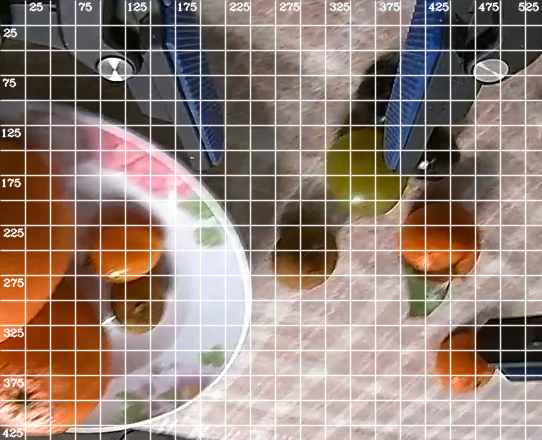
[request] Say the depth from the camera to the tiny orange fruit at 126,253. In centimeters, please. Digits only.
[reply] 17.4
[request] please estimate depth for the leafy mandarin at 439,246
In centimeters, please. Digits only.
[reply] 19.1
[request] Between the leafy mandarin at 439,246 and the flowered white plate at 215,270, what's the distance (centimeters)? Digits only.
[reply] 9.4
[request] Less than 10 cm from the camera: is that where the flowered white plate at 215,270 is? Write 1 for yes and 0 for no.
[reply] 0
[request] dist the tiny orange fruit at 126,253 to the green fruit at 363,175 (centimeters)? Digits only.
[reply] 9.3
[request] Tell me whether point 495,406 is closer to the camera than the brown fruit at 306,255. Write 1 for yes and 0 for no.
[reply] 0
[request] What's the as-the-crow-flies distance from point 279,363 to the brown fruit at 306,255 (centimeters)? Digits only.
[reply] 9.9
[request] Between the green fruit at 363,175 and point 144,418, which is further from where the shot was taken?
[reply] point 144,418
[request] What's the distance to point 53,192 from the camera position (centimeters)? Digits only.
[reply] 13.6
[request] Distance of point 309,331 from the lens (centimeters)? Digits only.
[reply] 25.2
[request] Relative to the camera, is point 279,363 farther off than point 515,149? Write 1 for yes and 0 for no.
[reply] 1
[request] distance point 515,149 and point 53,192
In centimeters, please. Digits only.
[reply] 19.1
